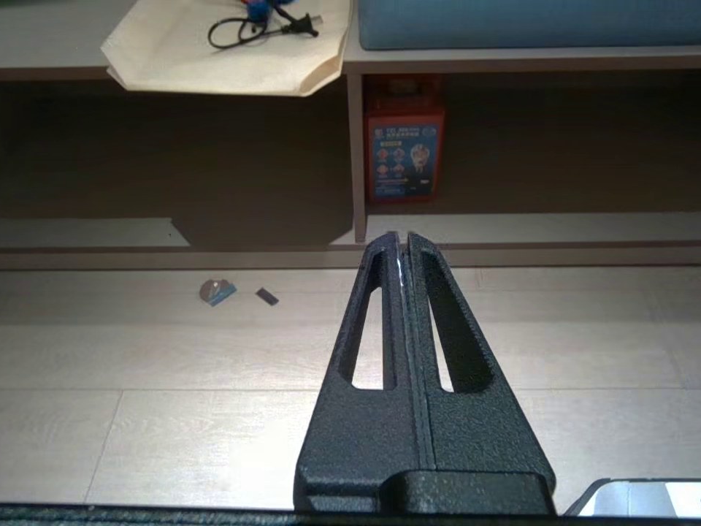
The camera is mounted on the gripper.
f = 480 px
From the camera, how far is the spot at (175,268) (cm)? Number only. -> 93.8
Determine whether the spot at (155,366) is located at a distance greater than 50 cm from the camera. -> yes
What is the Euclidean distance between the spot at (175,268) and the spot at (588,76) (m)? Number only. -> 1.025
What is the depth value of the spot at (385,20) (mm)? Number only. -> 590
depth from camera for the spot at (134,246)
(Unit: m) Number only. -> 0.894
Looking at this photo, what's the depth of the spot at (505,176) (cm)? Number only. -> 96.5
